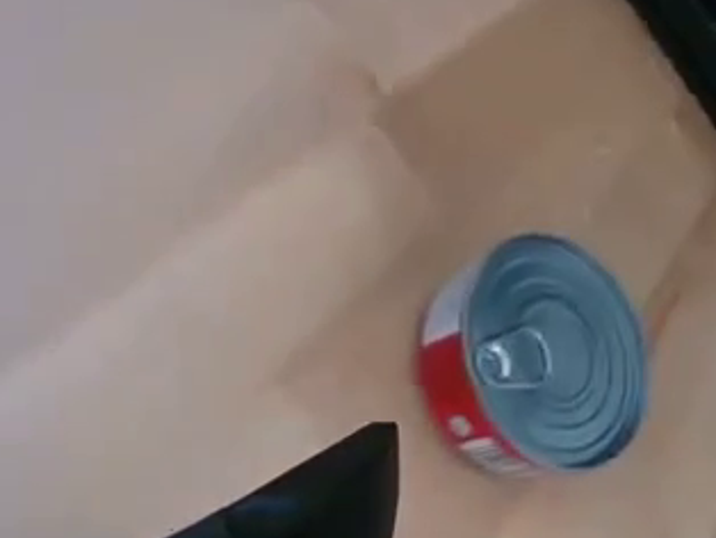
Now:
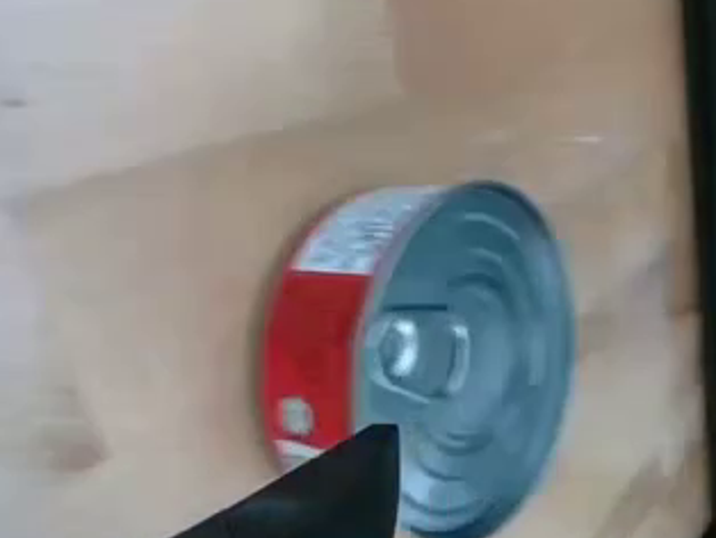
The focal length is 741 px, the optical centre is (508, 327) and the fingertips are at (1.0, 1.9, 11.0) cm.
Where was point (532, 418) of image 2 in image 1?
[621, 368]
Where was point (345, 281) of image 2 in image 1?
[449, 340]
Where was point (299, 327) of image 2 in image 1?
[437, 376]
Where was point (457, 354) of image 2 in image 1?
[543, 349]
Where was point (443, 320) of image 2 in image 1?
[521, 333]
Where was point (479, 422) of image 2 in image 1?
[582, 384]
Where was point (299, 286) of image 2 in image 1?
[428, 353]
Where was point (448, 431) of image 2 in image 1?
[558, 398]
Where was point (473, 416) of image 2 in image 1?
[575, 382]
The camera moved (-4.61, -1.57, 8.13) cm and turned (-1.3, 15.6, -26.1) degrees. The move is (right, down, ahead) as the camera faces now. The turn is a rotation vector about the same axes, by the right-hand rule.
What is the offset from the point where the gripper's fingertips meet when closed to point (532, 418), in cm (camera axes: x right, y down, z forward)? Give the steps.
Same point in image 1: (621, 368)
Lens distortion: small
Without the rotation = (621, 368) rotated by (1.3, -15.6, 26.1) degrees = (399, 352)
Shift in x = 399 − 532 = -133 px
Pixels from centre = 399 − 508 = -109 px
Depth = (focal length × move right − pixels from centre × move ahead) ÷ shift = (741 × (-4.61) − (-109) × 8.13) ÷ (-133) = (-3416.01 − (-886.17)) ÷ (-133) = -2529.84 ÷ (-133) = 19.0 cm
Right of the camera = (x − centre x) × depth ÷ focal length = (532 − 508) × 19.0 ÷ 741 = 0.6 cm
Down from the camera = (y − centre y) × depth ÷ focal length = (418 − 327) × 19.0 ÷ 741 = 2.3 cm
From the fingertips = (right, down, depth) − fingertips = (0.6, 2.3, 19.0) − (1.0, 1.9, 11.0) = (-0.4, 0.4, 8.0) cm
If I closed now, would that point be between the fingertips? no
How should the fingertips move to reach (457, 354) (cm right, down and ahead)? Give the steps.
Same point in image 1: (543, 349)
Lens distortion: small
Without the rotation = (543, 349) rotated by (1.3, -15.6, 26.1) degrees = (336, 300)
Shift in x = 336 − 457 = -121 px
Pixels from centre = 336 − 508 = -172 px
Depth = (focal length × move right − pixels from centre × move ahead) ÷ shift = (741 × (-4.61) − (-172) × 8.13) ÷ (-121) = (-3416.01 − (-1398.36)) ÷ (-121) = -2017.65 ÷ (-121) = 16.7 cm
Right of the camera = (x − centre x) × depth ÷ focal length = (457 − 508) × 16.7 ÷ 741 = -1.1 cm
Down from the camera = (y − centre y) × depth ÷ focal length = (354 − 327) × 16.7 ÷ 741 = 0.6 cm
From the fingertips = (right, down, depth) − fingertips = (-1.1, 0.6, 16.7) − (1.0, 1.9, 11.0) = (-2.1, -1.3, 5.7) cm
If I closed now, would that point be between the fingertips? no
